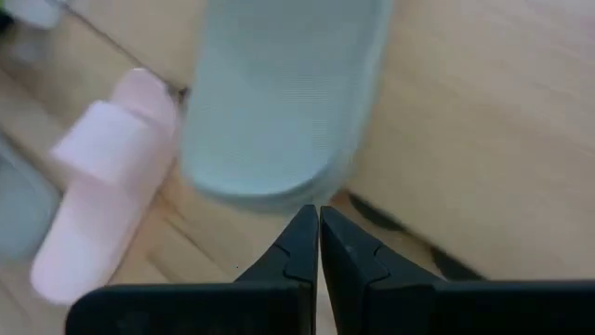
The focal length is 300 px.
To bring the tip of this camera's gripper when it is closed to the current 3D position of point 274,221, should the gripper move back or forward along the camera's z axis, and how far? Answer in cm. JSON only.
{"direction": "forward", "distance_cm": 18.5}

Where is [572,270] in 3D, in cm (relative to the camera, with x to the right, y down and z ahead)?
(21.4, 8.0, 23.3)

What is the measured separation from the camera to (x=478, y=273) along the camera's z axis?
0.808 feet

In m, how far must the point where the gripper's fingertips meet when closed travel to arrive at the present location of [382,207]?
0.179

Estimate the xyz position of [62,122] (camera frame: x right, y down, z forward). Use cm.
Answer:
(-30.0, -5.7, 38.3)

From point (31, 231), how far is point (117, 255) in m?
0.112

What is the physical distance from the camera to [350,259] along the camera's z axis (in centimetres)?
7.1

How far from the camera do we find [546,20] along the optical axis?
0.274 m

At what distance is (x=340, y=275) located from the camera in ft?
0.261

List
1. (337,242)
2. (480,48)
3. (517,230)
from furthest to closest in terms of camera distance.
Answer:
(480,48) → (517,230) → (337,242)

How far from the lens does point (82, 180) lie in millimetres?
329

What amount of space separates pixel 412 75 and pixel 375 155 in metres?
0.088

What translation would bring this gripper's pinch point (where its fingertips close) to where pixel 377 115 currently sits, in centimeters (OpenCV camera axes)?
(6.8, -6.8, 18.4)

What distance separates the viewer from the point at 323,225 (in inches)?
3.58

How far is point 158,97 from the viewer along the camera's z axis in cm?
32.3

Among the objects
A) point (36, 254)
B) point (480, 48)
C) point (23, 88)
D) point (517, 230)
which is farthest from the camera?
point (23, 88)

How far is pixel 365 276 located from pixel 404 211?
0.732 feet

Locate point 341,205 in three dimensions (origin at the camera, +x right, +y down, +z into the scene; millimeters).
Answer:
(41, 35, 283)

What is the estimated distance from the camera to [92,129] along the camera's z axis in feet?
0.983

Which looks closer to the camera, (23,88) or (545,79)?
(545,79)

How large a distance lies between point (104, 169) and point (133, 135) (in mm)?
41

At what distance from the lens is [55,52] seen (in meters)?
0.416

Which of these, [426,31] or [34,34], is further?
[34,34]

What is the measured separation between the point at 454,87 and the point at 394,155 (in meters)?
0.085

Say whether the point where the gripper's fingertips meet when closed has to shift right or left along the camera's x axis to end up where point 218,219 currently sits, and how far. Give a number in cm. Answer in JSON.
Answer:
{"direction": "left", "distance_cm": 9.0}

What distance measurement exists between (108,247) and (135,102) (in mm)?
154
